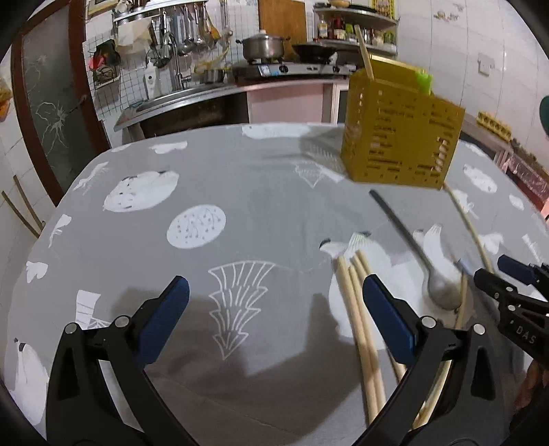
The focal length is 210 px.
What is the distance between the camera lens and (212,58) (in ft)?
3.460

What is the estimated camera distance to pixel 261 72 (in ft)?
2.873

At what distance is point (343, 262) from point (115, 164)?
40.6cm

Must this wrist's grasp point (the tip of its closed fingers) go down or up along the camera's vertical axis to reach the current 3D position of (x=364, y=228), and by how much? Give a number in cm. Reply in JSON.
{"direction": "up", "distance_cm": 2.5}

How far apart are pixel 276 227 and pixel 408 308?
14.0cm

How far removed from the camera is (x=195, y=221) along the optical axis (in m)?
0.204

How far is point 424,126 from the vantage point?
0.188m

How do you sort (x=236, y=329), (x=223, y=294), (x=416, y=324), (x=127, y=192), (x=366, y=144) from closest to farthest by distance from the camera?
(x=416, y=324), (x=236, y=329), (x=223, y=294), (x=366, y=144), (x=127, y=192)

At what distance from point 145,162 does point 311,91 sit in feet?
3.668

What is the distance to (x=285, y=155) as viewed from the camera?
293 mm

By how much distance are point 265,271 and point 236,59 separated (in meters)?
1.539

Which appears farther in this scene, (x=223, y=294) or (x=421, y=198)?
(x=421, y=198)

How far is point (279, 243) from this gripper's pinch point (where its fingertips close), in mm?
55

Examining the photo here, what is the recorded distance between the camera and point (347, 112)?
10.01 inches

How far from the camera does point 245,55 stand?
0.956 m

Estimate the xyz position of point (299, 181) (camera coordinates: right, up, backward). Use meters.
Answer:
(0.030, 0.044, -0.247)

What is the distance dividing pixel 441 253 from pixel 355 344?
0.131m

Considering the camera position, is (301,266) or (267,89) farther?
(267,89)

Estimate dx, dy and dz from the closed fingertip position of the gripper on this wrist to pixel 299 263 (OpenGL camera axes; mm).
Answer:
(20, -2, -37)

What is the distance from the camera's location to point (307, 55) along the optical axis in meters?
1.093

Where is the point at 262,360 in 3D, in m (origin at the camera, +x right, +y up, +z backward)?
(-0.007, -0.090, -0.113)

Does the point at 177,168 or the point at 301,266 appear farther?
the point at 177,168

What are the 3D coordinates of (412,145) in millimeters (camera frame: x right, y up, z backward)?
(169, 89, -208)

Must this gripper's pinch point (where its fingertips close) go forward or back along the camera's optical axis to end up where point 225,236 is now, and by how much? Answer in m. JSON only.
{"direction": "forward", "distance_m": 0.060}

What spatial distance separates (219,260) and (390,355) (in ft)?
0.500

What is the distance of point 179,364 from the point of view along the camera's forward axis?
4.18 inches

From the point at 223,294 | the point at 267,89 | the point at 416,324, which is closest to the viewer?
the point at 416,324
